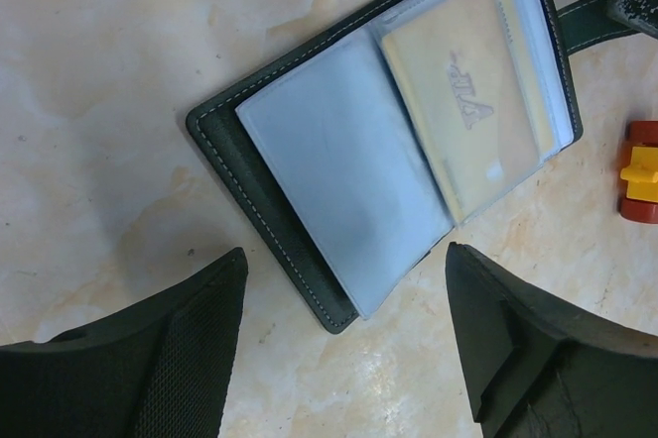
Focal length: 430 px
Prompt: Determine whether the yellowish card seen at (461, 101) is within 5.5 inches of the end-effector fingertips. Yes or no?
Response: yes

